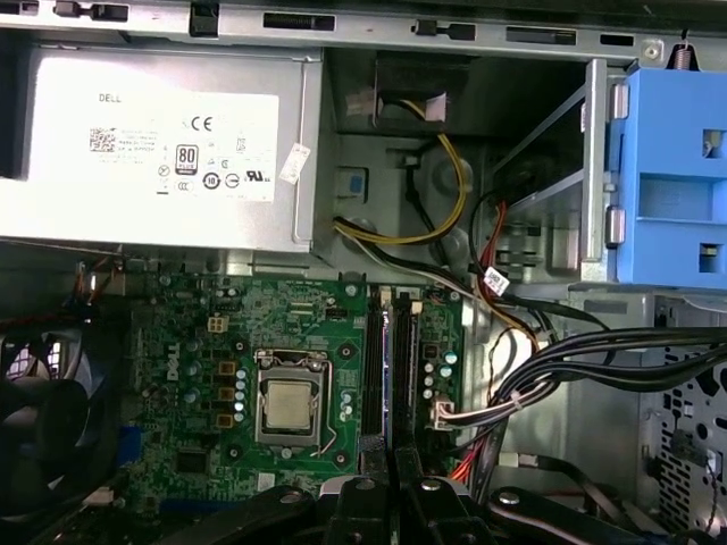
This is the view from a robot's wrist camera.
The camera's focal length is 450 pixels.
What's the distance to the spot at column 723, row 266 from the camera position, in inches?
6 inches
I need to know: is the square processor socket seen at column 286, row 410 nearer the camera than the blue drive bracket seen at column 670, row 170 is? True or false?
False
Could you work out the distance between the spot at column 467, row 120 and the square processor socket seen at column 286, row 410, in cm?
22 centimetres
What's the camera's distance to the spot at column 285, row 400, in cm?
31 centimetres
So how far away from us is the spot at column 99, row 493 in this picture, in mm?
287 millimetres
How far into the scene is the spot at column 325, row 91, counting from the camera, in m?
0.19 metres
